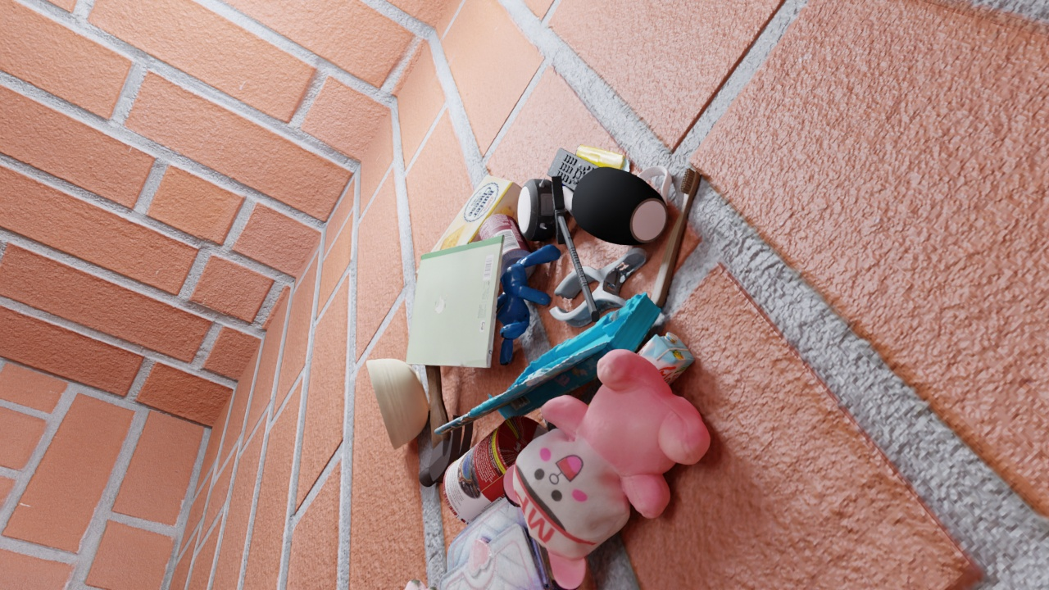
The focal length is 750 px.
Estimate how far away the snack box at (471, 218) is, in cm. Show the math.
Edges: (489, 175), (432, 252)
Real size ≈ 15.7 cm
Apparent size = √((489 - 432)² + (252 - 175)²) = 96 px
Distance from the camera = focal length × real size / apparent size = 750 × 15.7 / 96 = 122.7 cm
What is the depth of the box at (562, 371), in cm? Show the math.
Edges: (442, 432), (651, 300)
Real size ≈ 26.6 cm
Apparent size = √((651 - 442)² + (432 - 300)²) = 247 px
Distance from the camera = focal length × real size / apparent size = 750 × 26.6 / 247 = 80.8 cm
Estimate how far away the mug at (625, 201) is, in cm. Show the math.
Edges: (571, 206), (666, 206)
Real size ≈ 11.0 cm
Apparent size = 666 - 571 = 95 px
Distance from the camera = focal length × real size / apparent size = 750 × 11.0 / 95 = 86.8 cm
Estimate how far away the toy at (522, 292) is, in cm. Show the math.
Edges: (533, 251), (508, 363)
Real size ≈ 15.7 cm
Apparent size = √((533 - 508)² + (363 - 251)²) = 115 px
Distance from the camera = focal length × real size / apparent size = 750 × 15.7 / 115 = 102.4 cm
